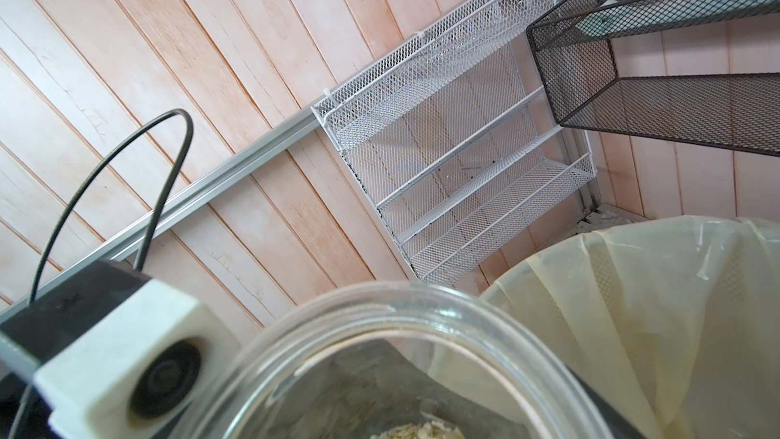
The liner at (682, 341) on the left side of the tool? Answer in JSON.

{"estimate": false}

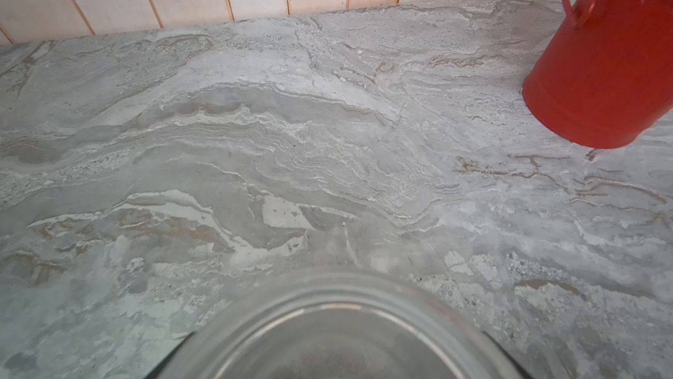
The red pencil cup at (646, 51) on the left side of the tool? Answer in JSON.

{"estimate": false}

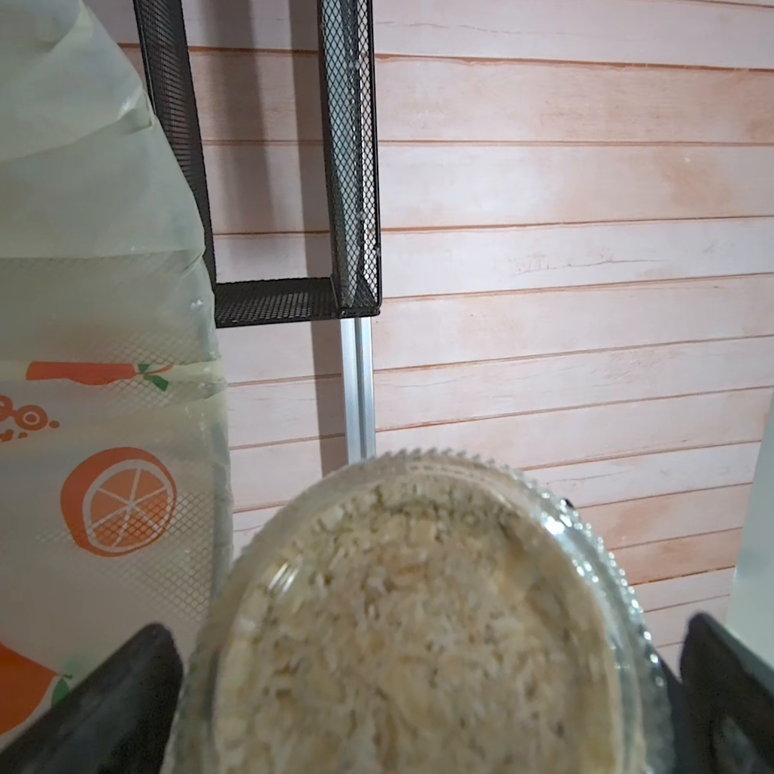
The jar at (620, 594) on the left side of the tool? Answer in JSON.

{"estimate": false}

